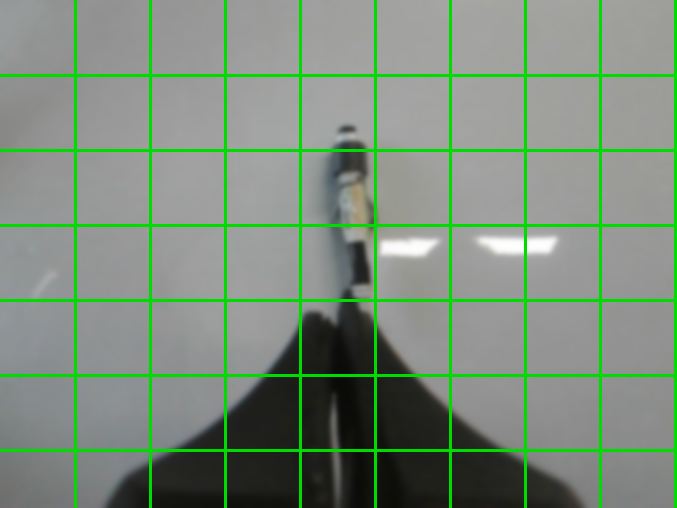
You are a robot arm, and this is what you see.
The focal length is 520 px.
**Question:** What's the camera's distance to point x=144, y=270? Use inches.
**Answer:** About 14.3 inches.

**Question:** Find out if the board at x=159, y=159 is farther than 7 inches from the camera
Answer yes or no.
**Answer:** Yes.

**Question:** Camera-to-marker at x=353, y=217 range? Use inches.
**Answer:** About 13.6 inches.

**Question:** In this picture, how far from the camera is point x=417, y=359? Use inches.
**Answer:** About 14.1 inches.

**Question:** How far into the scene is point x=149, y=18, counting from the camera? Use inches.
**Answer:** About 15.2 inches.

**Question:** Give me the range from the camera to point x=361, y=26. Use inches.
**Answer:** About 15.2 inches.

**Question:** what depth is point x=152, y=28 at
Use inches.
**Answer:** About 15.2 inches.

